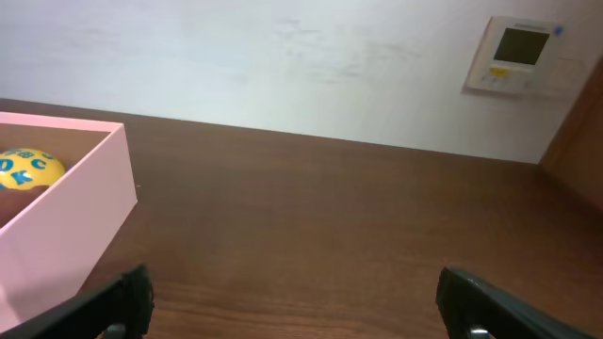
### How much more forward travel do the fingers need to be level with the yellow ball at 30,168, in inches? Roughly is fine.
That'd be 7 inches.

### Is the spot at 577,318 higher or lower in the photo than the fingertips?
The spot at 577,318 is lower in the photo.

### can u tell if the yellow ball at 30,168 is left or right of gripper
Pretty sure it's left.

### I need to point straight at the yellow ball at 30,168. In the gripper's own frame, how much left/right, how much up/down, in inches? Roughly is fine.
You'd move 10 inches left and 2 inches down.

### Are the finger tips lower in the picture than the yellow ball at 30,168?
Yes.

